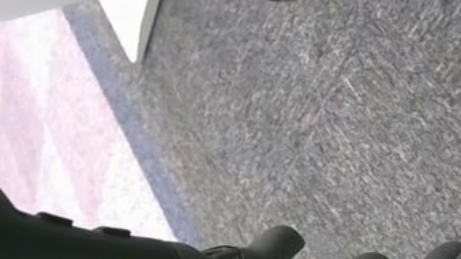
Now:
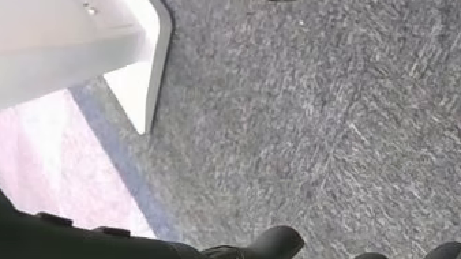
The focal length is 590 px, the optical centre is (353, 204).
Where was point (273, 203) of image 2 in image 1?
[260, 148]
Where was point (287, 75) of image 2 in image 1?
[285, 21]
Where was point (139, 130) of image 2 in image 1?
[131, 58]
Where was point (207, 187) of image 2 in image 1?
[196, 124]
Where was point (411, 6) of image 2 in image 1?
out of view
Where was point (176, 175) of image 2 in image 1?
[165, 108]
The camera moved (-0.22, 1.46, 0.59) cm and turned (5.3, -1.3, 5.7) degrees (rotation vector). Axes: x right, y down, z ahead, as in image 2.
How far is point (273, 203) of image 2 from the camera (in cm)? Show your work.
Same point in image 1: (260, 148)
Lens distortion: small
With the camera's turn undone = (260, 148) rotated by (-5.3, 1.3, -5.7) degrees = (272, 212)
Shift in y = 212 − 203 = 9 px, too small to triangulate
Depth ≈ 95.8 cm
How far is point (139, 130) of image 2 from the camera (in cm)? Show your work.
Same point in image 1: (131, 58)
Lens distortion: small
With the camera's turn undone = (131, 58) rotated by (-5.3, 1.3, -5.7) degrees = (139, 137)
Shift in y = 137 − 130 = 7 px, too small to triangulate
Depth ≈ 123.4 cm
